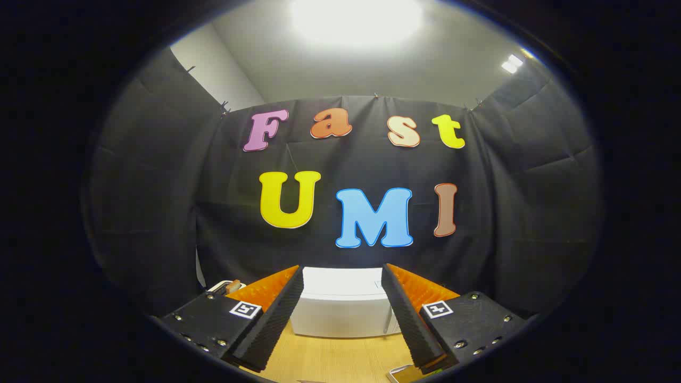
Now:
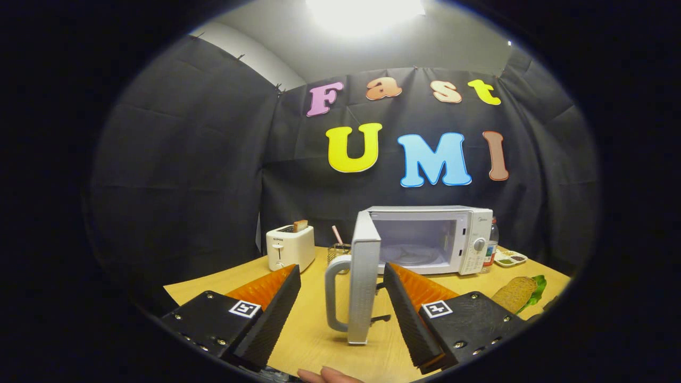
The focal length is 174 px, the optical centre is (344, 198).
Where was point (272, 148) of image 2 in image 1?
[205, 185]
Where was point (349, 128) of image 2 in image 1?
[284, 175]
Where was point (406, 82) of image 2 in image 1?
[360, 116]
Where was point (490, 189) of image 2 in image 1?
[433, 244]
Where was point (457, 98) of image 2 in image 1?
[415, 140]
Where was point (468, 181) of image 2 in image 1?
[409, 242]
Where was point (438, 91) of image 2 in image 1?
[393, 131]
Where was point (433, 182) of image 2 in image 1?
[370, 243]
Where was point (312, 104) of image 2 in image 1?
[250, 136]
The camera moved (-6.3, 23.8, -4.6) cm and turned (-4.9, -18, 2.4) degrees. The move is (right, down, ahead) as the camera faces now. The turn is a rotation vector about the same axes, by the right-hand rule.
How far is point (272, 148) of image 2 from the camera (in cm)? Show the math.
Same point in image 1: (205, 185)
Lens distortion: too large to triangulate
Depth by eye ~ 103.2 cm
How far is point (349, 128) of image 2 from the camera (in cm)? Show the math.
Same point in image 1: (284, 175)
Lens distortion: too large to triangulate
Depth by eye ~ 88.3 cm
